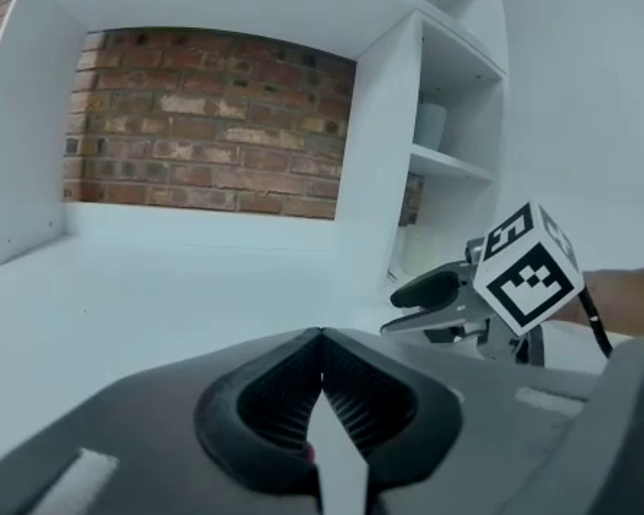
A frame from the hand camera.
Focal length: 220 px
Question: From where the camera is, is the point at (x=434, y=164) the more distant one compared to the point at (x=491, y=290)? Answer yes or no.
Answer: yes

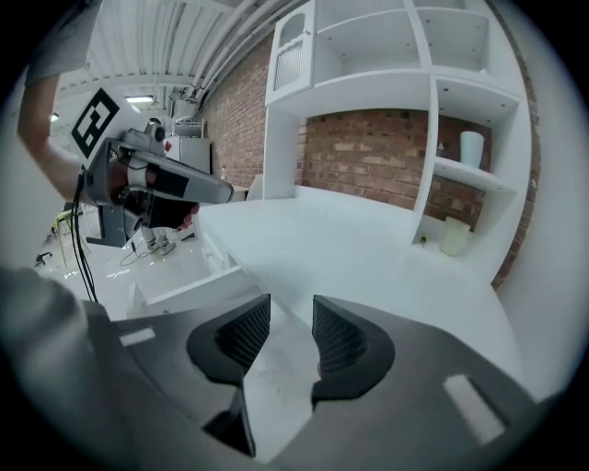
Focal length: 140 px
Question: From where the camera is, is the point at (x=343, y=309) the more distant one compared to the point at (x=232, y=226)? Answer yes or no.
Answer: no

